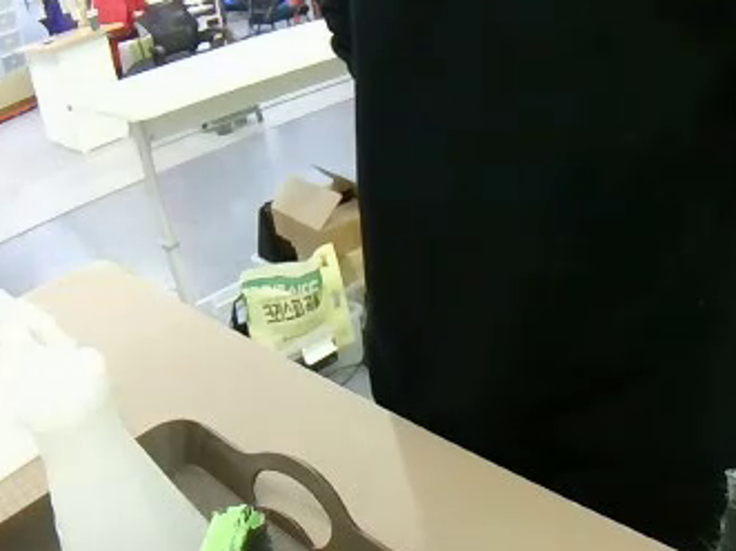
Which has the larger depth value, the surface at x=436, y=485 or the surface at x=688, y=198?
A: the surface at x=436, y=485 B: the surface at x=688, y=198
A
Which has the larger depth value, the surface at x=165, y=281 or the surface at x=408, y=241?
A: the surface at x=165, y=281 B: the surface at x=408, y=241
A
Which has the larger depth value, the surface at x=516, y=76 or the surface at x=543, y=363?
A: the surface at x=516, y=76 B: the surface at x=543, y=363
B
Let me know the depth of the surface at x=732, y=387.
A: 292 millimeters B: 751 millimeters C: 1205 millimeters D: 468 millimeters
D
Length of the straight line joining the surface at x=543, y=363 and the surface at x=408, y=241?
A: 18 millimeters B: 34 millimeters C: 120 millimeters D: 64 millimeters
C
If I drew a straight line from the surface at x=732, y=387 to the surface at x=516, y=76, how long would it be?
A: 152 millimeters B: 238 millimeters
B
